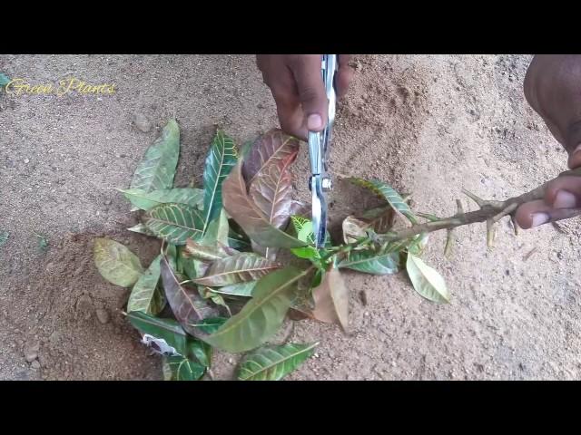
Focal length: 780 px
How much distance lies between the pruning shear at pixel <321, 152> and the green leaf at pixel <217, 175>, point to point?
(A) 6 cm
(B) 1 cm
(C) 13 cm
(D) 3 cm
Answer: C
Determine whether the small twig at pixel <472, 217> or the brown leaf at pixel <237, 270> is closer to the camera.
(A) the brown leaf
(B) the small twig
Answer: B
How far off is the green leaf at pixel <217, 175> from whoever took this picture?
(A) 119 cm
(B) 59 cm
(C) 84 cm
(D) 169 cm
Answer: C
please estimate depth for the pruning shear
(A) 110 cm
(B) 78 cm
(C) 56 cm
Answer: B
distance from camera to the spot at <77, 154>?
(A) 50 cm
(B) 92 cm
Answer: B
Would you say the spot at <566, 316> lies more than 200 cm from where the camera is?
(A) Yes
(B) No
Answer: B
